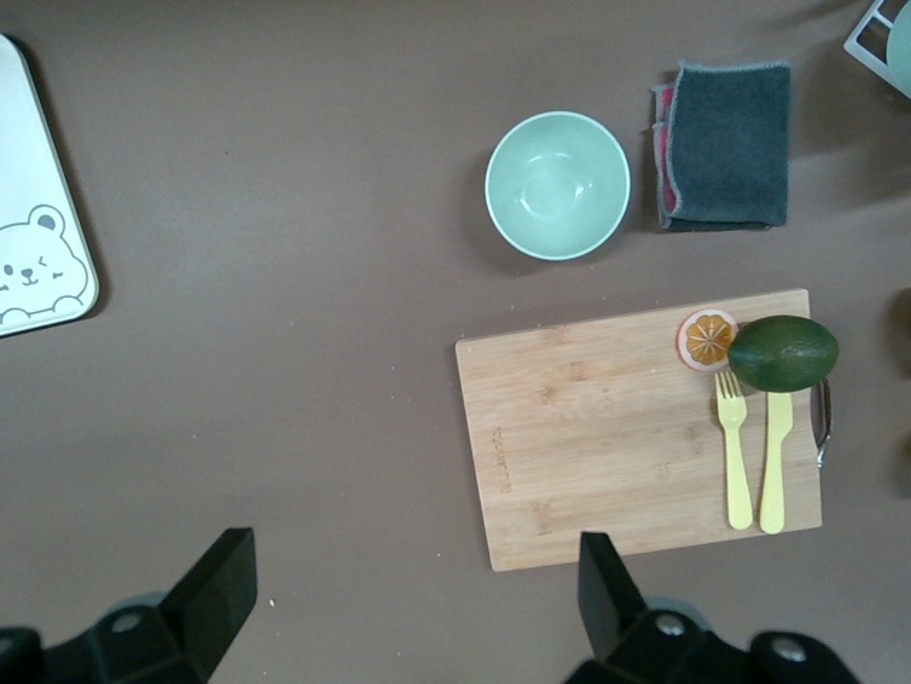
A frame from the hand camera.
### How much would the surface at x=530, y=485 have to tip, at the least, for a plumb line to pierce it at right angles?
1°

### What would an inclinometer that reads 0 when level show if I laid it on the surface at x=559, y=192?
4°

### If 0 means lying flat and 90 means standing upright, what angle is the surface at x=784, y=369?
18°

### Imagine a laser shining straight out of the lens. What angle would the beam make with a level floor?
81°

